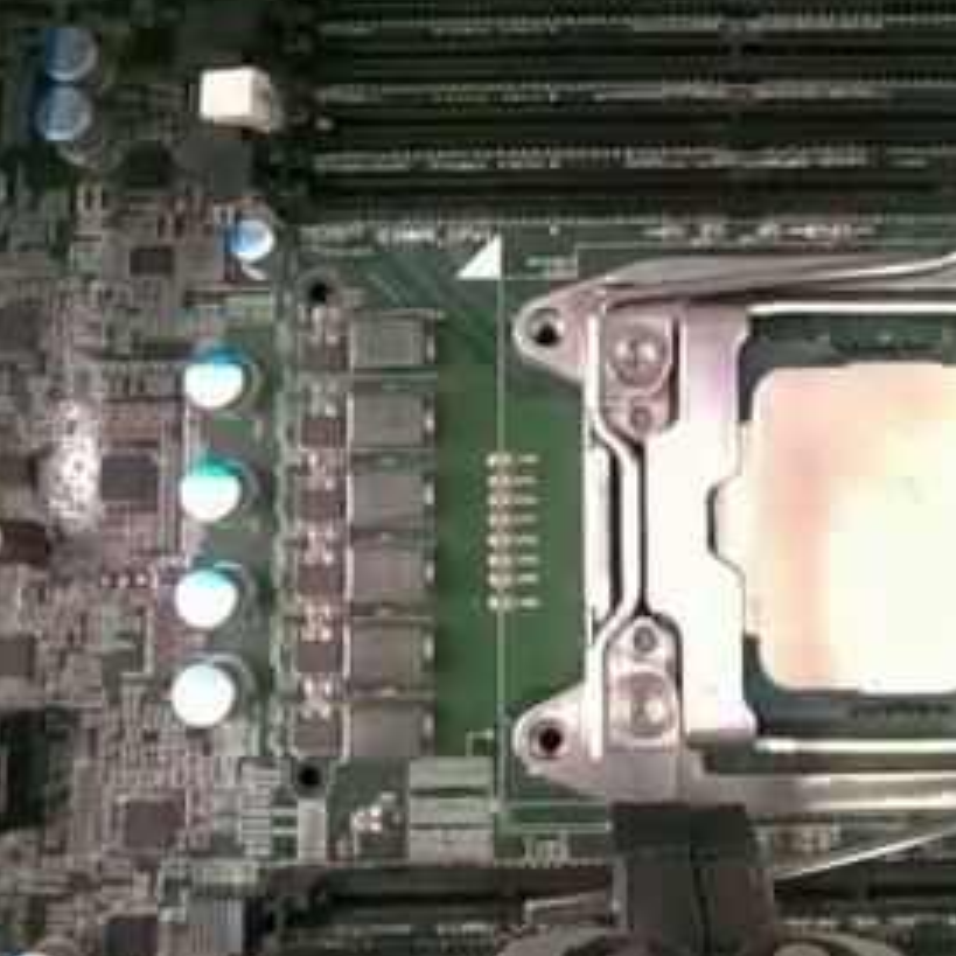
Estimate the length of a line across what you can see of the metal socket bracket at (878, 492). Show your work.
Actual size ≈ 7.6 cm
Edges: (865, 255), (897, 815)
Size in the image = √((897 − 865)² + (815 − 255)²) = 561 px
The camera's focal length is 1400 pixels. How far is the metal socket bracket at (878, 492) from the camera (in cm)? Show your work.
Distance from the camera = focal length × actual size ÷ size in the image = 1400 × 7.6 ÷ 561 = 19.0 cm
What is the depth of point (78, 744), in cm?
18.6
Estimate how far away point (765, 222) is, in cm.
19.9
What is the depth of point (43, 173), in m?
0.199
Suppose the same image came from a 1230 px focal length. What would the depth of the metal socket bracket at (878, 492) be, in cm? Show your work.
Distance from the camera = focal length × actual size ÷ size in the image = 1230 × 7.6 ÷ 561 = 16.7 cm
